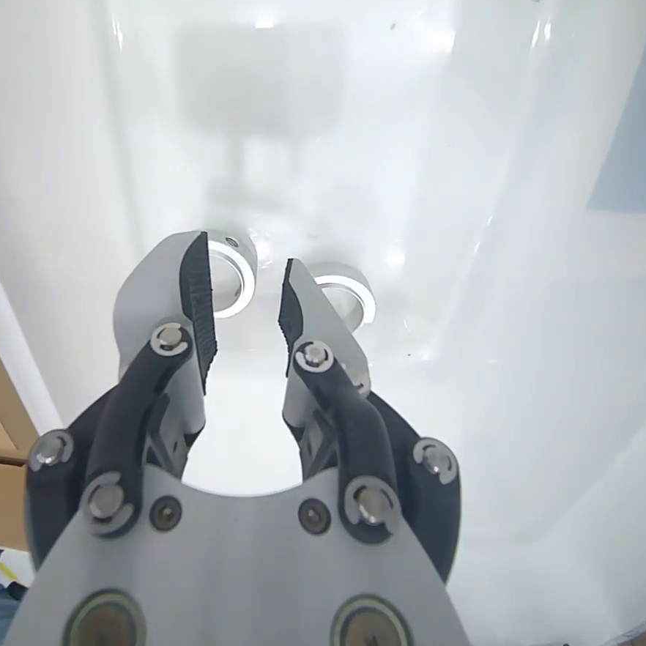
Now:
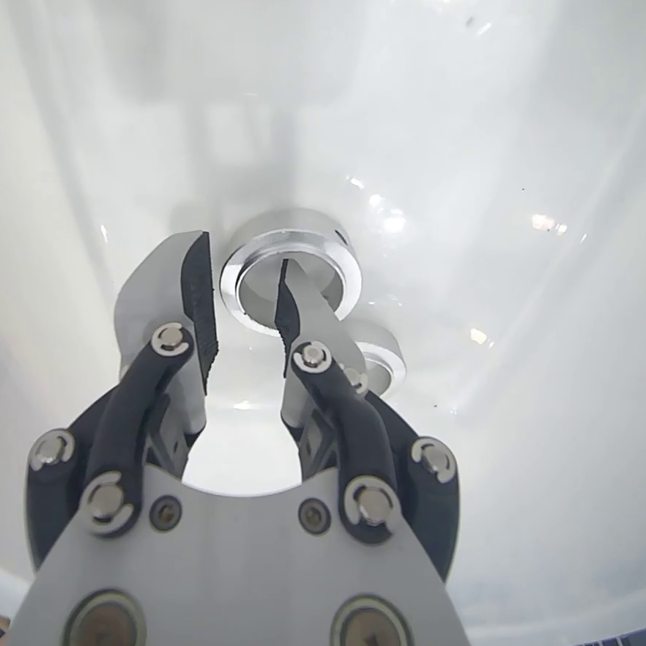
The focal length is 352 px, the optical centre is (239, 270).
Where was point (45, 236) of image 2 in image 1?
[94, 187]
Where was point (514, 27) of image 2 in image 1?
[425, 29]
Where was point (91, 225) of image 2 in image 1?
[131, 177]
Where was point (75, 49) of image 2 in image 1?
[135, 46]
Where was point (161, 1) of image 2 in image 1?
[193, 16]
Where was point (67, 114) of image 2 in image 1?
[124, 91]
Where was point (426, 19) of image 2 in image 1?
[364, 26]
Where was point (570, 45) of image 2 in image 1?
[467, 39]
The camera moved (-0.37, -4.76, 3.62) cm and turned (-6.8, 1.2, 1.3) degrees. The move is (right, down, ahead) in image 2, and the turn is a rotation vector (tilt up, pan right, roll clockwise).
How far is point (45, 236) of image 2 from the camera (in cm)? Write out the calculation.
Match in image 1: (94, 187)
Lens distortion: small
With the camera's turn undone = (94, 187) rotated by (6.8, -1.2, -1.3) degrees = (77, 144)
Shift in y = 144 - 236 = -92 px
Pixels from centre = 144 - 270 = -126 px
Depth = (focal length · move down - pixels from centre · move ahead) / shift = (352 · (-4.76) - (-126) · 3.62) / (-92) = (-1675.52 - (-456.12)) / (-92) = -1219.4 / (-92) = 13.3 cm
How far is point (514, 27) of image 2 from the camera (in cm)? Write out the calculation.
Match in image 1: (425, 29)
Lens distortion: too large to triangulate
Estimated depth ≈ 8.4 cm
